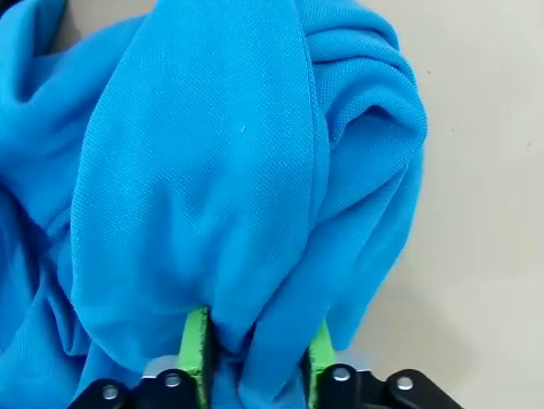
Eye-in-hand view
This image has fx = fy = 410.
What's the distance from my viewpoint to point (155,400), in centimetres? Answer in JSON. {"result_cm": 9.2}
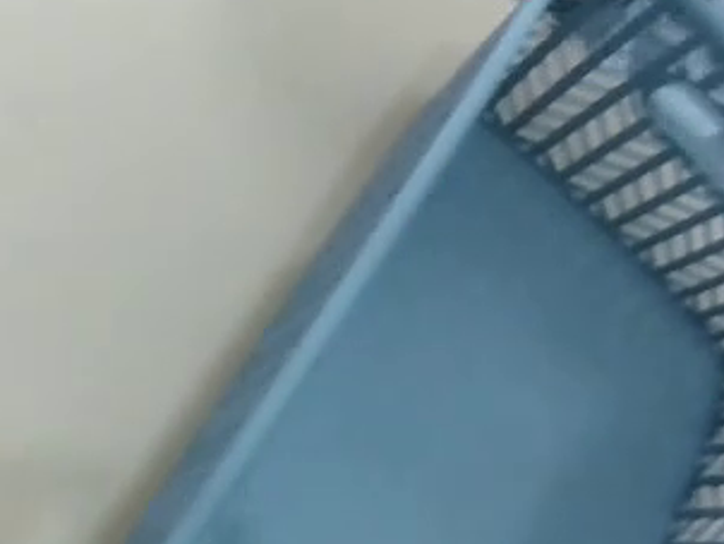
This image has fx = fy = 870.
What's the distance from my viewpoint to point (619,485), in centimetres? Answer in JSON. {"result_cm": 37.0}
